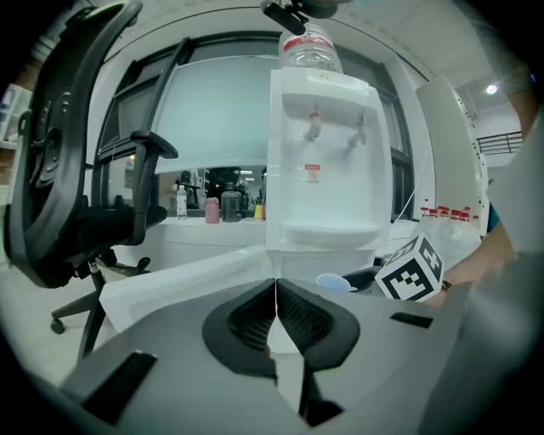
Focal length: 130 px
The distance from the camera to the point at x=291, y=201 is 26.7 centimetres.
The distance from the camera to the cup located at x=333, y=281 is 26.2 centimetres.
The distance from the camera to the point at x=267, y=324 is 8.8 centimetres.
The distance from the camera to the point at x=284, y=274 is 31.1 centimetres.
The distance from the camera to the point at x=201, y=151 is 81.4 centimetres.
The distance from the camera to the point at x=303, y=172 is 26.2 centimetres.
